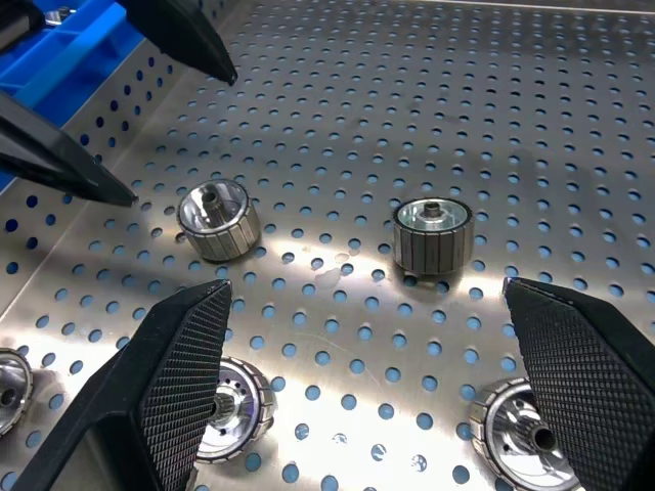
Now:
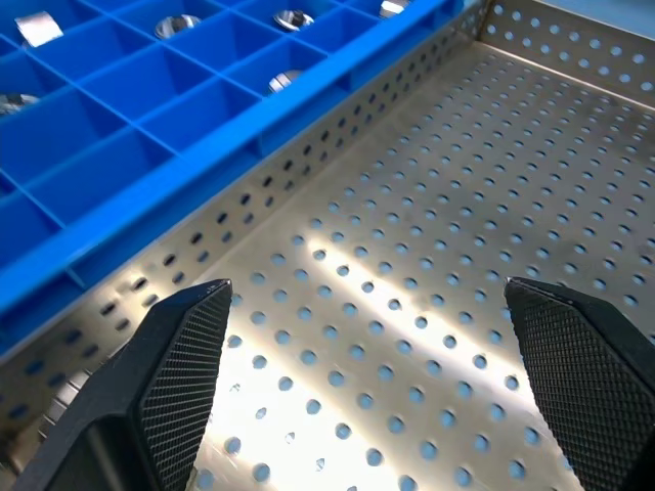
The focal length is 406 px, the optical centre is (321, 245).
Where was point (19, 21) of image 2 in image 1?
out of view
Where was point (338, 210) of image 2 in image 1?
[155, 166]
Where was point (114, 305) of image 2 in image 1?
out of view
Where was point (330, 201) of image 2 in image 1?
[146, 162]
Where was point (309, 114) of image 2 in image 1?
[84, 88]
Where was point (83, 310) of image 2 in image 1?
out of view
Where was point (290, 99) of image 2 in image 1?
[51, 77]
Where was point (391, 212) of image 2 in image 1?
[203, 151]
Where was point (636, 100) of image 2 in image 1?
out of view
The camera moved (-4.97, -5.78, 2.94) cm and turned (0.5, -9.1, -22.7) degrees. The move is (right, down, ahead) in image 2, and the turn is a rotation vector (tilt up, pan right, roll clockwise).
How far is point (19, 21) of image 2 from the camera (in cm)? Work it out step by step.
In image 1: out of view, so can't triangulate
Depth ≈ 26.8 cm
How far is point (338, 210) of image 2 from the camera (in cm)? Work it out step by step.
In image 1: (155, 166)
Lens distortion: small
With the camera's turn undone = (155, 166) rotated by (-0.5, 9.1, 22.7) degrees = (265, 130)
Shift in y = 130 − 210 = -80 px
Pixels from centre = 130 − 245 = -115 px
Depth = (focal length × move down − pixels from centre × move ahead) / shift = (406 × (-5.78) − (-115) × 2.94) / (-80) = (-2346.68 − (-338.1)) / (-80) = -2008.58 / (-80) = 25.1 cm
